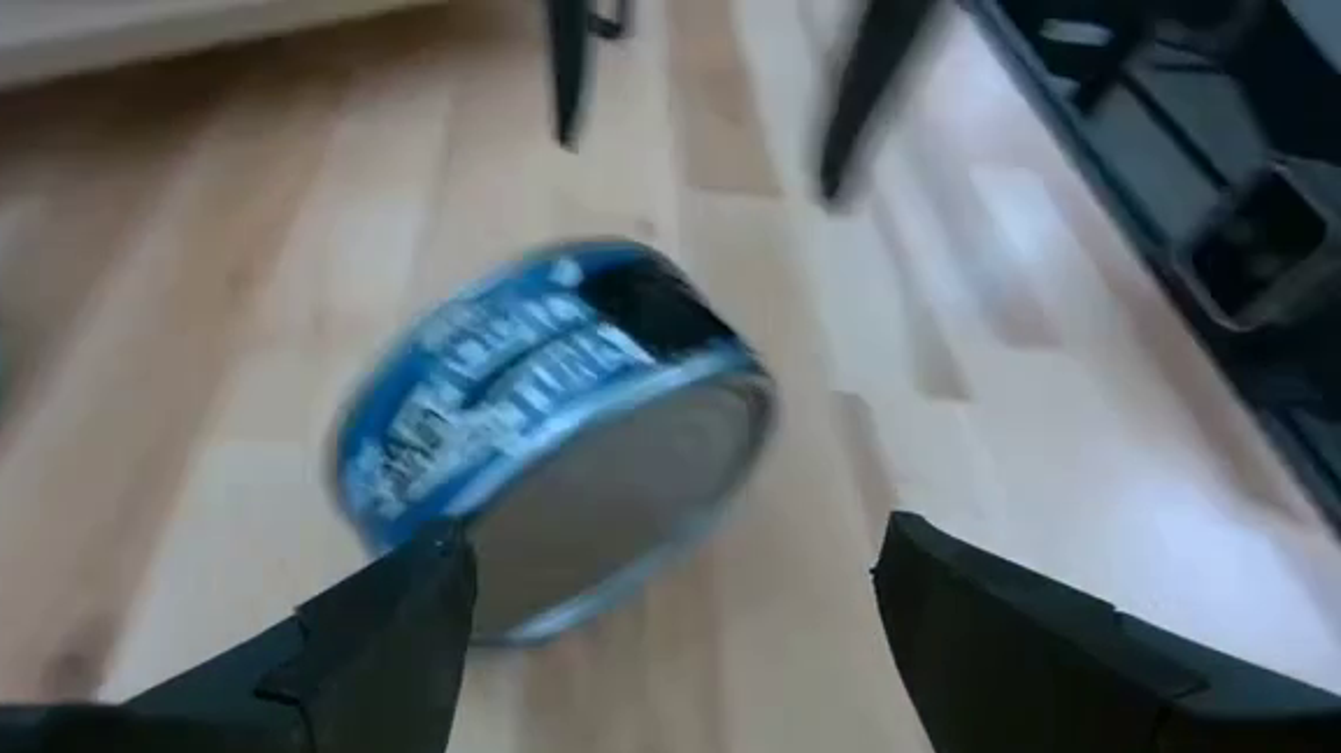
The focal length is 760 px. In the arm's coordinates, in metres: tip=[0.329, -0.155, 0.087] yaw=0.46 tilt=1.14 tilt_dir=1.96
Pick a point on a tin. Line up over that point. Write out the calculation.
Tin: at (549, 431)
Going straight down, the gripper lands at: (602, 750)
Gap right in the image ≈ -0.020 m
Gap up in the image ≈ 0.014 m
Image right, in the arm's axes = (cos(yaw), sin(yaw)) = (cos(0.46), sin(0.46)) = (0.896, 0.444)
Image up, in the arm's axes = (-sin(yaw), cos(yaw)) = (-0.444, 0.896)
Move = gap right · image right + gap up · image up = -0.020 · (0.896, 0.444) + 0.014 · (-0.444, 0.896) = (-0.024, 0.004) m
Target = tip + move = (0.329, -0.155) + (-0.024, 0.004) = (0.305, -0.151) m
Length of the move = √((-0.024)² + 0.004²) = 0.024 m
Lined up to begin with (within 0.02 m)? 0.024 ≥ 0.02, so no
